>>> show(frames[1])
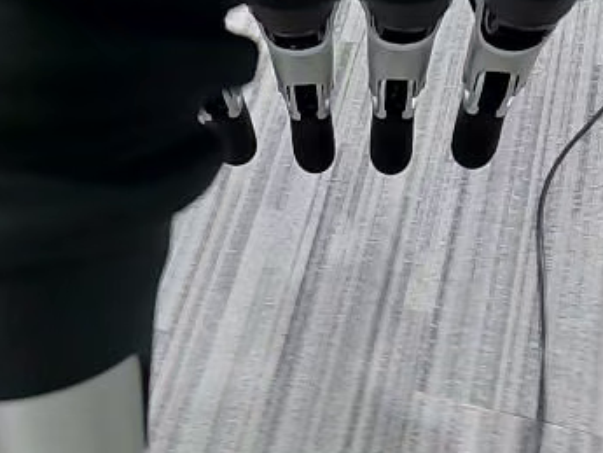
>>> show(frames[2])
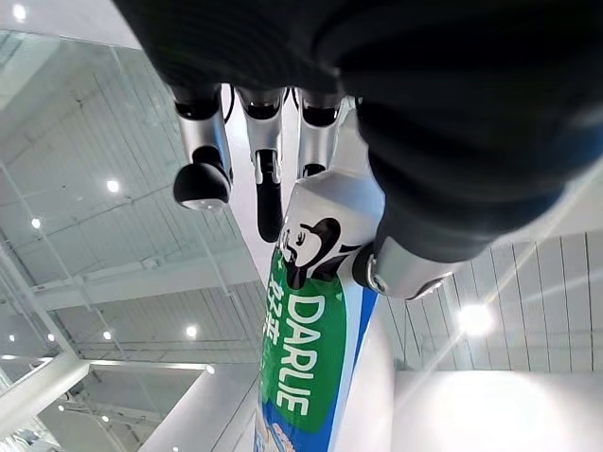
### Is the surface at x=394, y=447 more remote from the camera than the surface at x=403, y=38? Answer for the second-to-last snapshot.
yep

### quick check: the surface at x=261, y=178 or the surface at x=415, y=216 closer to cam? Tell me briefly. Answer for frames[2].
the surface at x=415, y=216

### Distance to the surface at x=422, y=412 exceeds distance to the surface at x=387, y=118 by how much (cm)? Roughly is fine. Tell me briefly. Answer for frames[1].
Just about 38 centimeters.

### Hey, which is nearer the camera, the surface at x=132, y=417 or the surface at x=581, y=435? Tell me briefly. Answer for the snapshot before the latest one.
That's the surface at x=132, y=417.

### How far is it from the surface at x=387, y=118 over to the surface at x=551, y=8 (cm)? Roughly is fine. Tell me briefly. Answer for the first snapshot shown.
I get 9 centimeters.

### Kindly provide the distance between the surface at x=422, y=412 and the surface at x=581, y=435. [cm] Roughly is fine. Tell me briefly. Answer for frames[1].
Around 16 centimeters.

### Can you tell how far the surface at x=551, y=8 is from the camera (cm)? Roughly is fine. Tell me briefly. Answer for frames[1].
The depth is 11 centimeters.

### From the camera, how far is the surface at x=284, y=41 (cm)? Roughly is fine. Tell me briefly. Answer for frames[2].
Maybe 6 centimeters.

